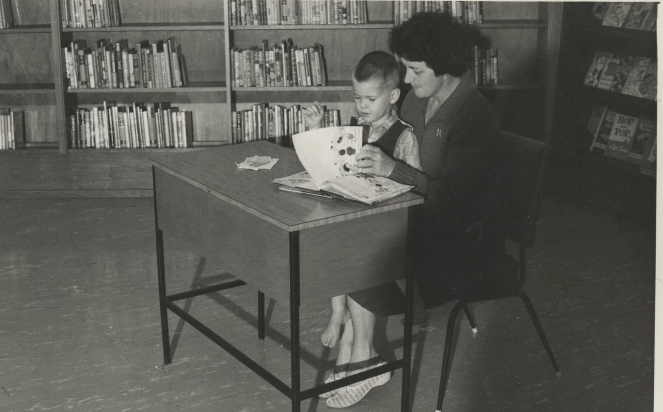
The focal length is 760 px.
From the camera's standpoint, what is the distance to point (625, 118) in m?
4.28

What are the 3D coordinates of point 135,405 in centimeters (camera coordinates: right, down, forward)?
(-62, 63, 241)

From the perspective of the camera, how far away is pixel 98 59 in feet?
14.7

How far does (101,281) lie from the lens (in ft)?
11.1

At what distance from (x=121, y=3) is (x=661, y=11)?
3527 millimetres

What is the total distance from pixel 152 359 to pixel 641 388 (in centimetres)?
167

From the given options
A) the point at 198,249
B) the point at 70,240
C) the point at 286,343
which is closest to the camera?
the point at 198,249

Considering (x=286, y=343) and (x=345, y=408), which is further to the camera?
(x=286, y=343)

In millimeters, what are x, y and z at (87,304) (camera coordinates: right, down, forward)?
(-1012, 410, 3144)

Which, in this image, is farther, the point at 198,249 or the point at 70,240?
the point at 70,240

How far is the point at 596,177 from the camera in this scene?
4.34 meters

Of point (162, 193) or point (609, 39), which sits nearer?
point (162, 193)

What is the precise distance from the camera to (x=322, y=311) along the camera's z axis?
3.11 m

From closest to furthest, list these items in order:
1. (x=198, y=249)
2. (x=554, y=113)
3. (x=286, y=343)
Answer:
(x=198, y=249) → (x=286, y=343) → (x=554, y=113)

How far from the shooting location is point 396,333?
115 inches

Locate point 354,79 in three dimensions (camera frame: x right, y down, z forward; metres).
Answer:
(0.08, -0.41, 2.44)

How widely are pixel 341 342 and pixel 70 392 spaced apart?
0.90m

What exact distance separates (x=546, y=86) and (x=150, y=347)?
2.88 metres

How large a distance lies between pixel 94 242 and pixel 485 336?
207 centimetres

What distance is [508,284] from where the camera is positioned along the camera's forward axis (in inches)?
93.4

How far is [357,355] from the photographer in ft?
7.90

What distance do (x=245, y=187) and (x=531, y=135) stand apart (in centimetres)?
291

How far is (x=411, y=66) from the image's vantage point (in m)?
2.51
